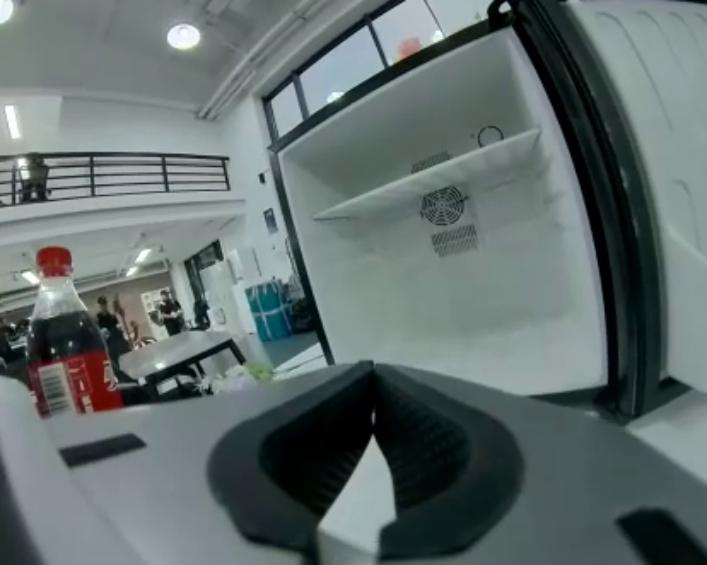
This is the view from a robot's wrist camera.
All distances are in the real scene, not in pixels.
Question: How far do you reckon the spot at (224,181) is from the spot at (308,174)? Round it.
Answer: 5.2m

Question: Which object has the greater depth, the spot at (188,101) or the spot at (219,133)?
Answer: the spot at (219,133)

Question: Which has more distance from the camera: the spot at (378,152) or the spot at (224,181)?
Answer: the spot at (224,181)

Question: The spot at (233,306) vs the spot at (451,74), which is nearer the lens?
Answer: the spot at (451,74)

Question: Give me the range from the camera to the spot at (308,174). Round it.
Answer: 0.4m

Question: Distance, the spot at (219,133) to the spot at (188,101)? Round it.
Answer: 0.9m

